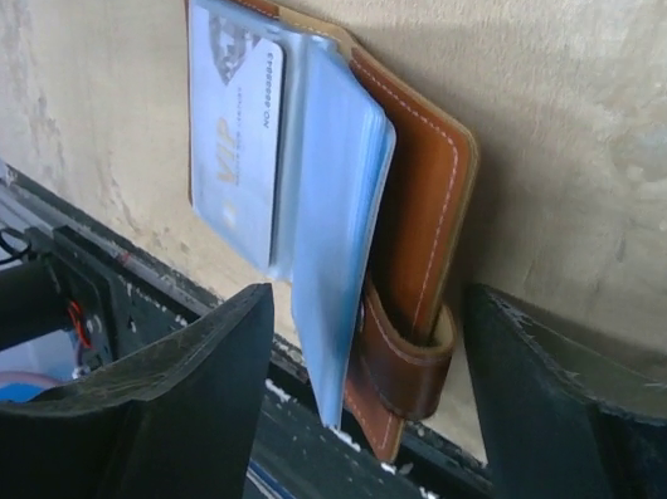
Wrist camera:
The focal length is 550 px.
Compared with the jaws, is the silvery white VIP card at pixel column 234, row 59 on the left or the right?
left
Tell me how far the end effector's fingertips are from the card holder at pixel column 404, row 326. Measure in cm. Number only.
2.2
If the hand keeps moving straight where it points, how far until the fingertips are level with the silvery white VIP card, in cm? Number only.
7.8
